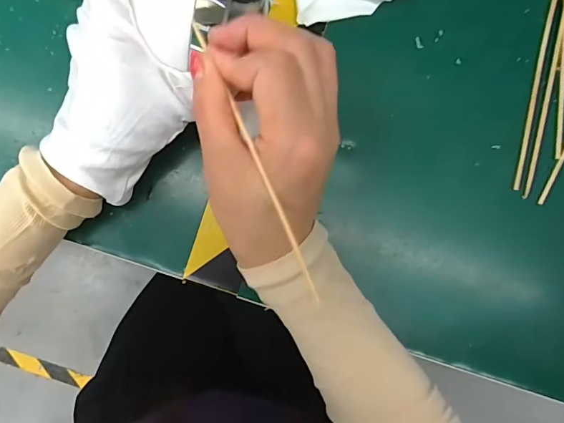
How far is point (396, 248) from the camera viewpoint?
0.284m

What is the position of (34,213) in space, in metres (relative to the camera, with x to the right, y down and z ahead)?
(-0.137, 0.001, 0.206)

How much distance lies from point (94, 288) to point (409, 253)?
3.137ft

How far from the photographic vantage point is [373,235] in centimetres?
28.6

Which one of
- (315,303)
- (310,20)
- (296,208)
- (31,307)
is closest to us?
(296,208)

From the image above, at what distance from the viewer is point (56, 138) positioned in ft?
0.695

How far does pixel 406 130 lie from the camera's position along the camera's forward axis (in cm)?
28.2

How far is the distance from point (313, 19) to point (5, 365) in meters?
1.143

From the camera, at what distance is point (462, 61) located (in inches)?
11.35

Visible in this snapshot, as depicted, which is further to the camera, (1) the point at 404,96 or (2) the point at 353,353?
(1) the point at 404,96

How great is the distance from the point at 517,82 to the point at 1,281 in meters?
0.352

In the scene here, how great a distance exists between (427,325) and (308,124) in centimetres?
86.0

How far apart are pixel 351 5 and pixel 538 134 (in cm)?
15.0

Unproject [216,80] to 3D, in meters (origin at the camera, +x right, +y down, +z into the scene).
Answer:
(-0.031, -0.059, 0.183)

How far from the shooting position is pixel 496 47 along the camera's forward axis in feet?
0.960

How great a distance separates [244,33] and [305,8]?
0.104 meters

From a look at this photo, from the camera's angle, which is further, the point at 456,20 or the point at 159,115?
the point at 456,20

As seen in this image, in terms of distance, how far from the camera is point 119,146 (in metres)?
0.210

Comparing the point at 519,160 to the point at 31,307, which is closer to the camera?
the point at 519,160

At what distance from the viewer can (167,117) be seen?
0.709 feet

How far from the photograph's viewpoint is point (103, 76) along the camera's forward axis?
0.198 meters

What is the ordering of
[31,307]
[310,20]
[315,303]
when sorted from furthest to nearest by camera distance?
1. [31,307]
2. [310,20]
3. [315,303]

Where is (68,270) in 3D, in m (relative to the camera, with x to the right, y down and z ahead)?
(-0.569, 0.158, 0.997)
